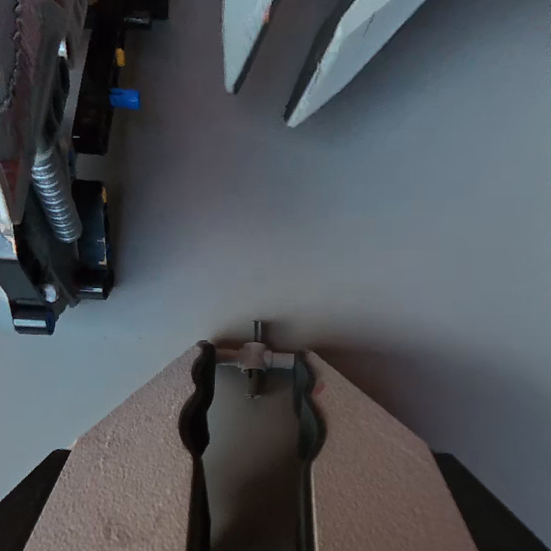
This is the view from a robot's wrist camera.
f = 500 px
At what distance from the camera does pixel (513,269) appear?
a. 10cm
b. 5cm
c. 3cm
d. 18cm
d. 18cm
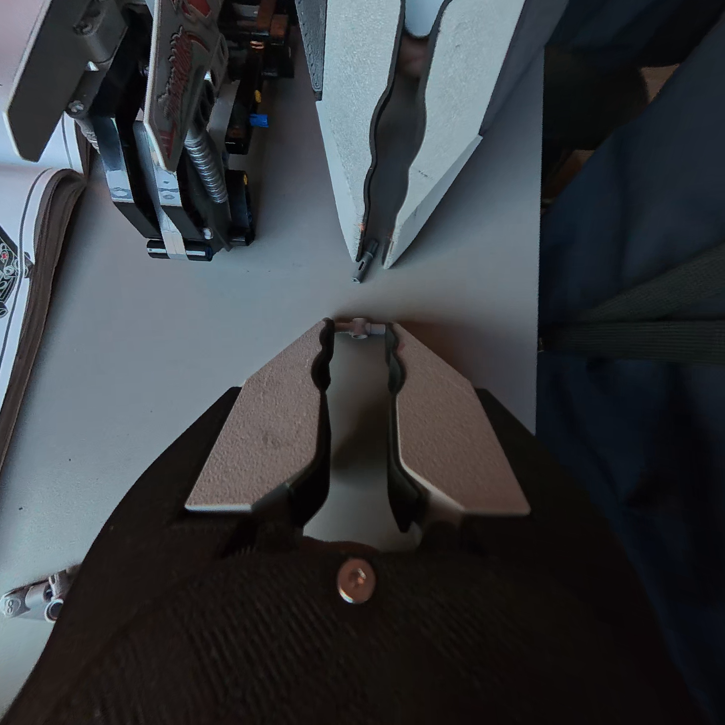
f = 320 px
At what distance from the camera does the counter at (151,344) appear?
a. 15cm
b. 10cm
a. 15cm
